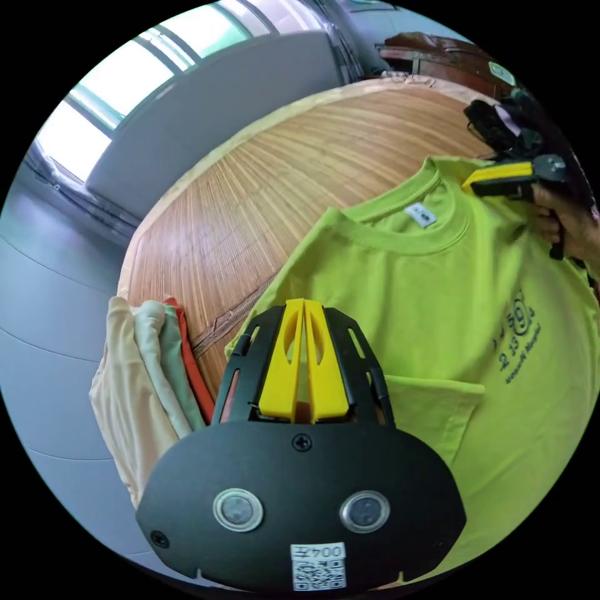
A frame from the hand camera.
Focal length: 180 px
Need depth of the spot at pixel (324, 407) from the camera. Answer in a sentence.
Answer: It's roughly 2.4 inches from the lens.
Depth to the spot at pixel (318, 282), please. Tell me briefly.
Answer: Close to 7.2 inches.
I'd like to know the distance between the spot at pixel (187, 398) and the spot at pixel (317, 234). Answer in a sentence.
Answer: The distance is about 9.7 inches.
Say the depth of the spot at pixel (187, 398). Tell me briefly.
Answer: 6.7 inches or so.
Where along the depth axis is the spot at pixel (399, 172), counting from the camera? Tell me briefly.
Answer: Roughly 7.7 inches.
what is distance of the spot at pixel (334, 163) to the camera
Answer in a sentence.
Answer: Its depth is about 9.6 inches.
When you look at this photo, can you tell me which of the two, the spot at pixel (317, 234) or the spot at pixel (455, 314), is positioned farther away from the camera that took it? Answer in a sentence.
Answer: My answer is the spot at pixel (317, 234).
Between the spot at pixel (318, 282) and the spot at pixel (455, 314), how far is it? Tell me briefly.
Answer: About 5.6 inches apart.
